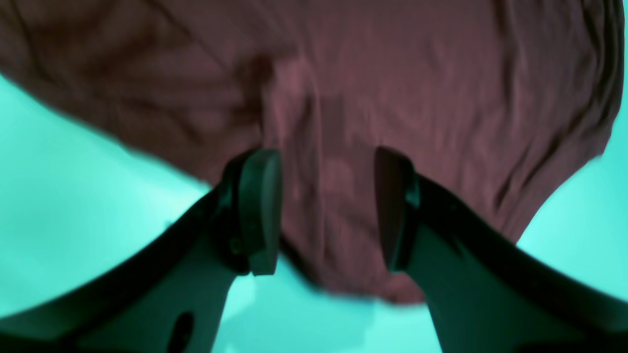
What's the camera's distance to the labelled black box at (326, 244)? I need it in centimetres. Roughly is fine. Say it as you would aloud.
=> no labelled black box visible
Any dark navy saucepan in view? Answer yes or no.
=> no
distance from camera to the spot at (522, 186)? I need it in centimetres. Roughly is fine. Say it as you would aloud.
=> twenty-five centimetres
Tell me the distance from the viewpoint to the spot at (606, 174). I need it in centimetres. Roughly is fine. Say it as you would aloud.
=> twenty-nine centimetres
